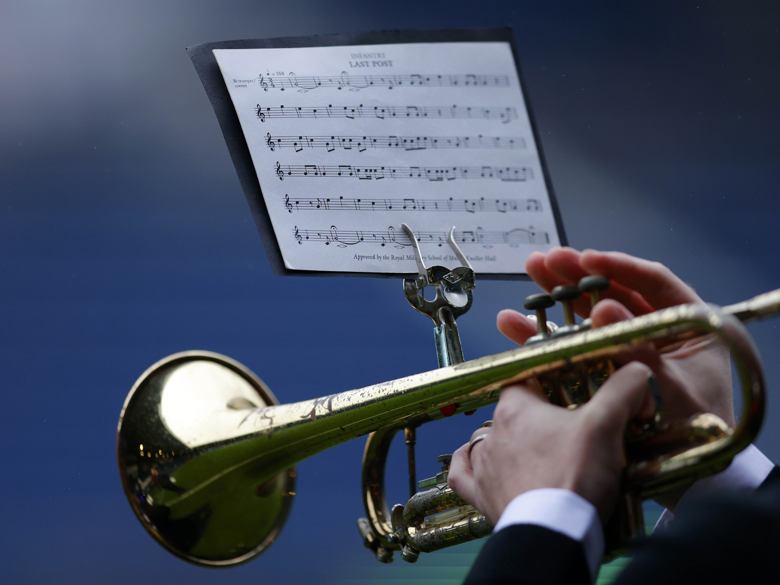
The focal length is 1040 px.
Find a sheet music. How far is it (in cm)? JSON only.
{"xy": [392, 154], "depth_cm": 58.2}
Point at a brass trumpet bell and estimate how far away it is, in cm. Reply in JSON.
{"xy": [200, 460], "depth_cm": 59.7}
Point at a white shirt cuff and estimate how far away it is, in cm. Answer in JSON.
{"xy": [726, 481], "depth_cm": 50.5}
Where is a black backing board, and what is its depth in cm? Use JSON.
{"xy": [334, 40], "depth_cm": 58.9}
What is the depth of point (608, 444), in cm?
41.9
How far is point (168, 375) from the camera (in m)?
0.634
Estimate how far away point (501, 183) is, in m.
0.598
